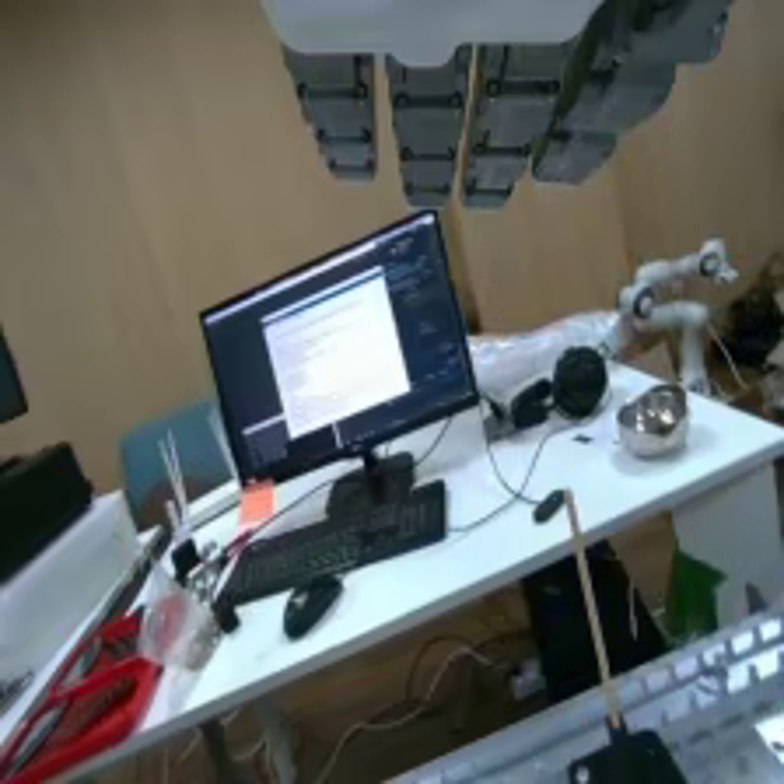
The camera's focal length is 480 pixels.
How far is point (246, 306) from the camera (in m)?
1.045
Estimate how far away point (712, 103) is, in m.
2.670
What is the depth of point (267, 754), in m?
1.659
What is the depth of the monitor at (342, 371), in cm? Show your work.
Physical size ≈ 53.7 cm
Endpoints: (222, 403), (463, 341)
Apparent size = √((463 − 222)² + (403 − 341)²) = 249 px
Depth = focal length × physical size ÷ apparent size = 480 × 53.7 ÷ 249 = 103.5 cm
